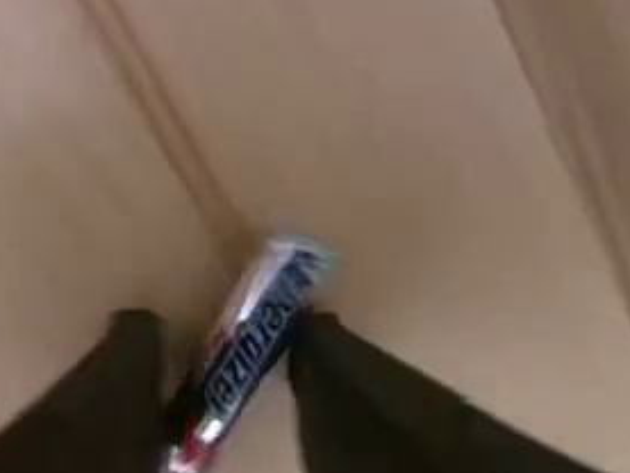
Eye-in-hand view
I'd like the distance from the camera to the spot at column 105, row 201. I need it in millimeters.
around 85 millimeters
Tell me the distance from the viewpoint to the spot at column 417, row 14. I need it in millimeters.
around 84 millimeters
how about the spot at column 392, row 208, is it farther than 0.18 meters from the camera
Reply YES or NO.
NO
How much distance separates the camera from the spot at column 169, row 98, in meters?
around 0.082 meters
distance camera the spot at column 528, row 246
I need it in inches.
around 3.8 inches
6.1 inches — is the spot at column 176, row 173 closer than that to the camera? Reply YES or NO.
YES
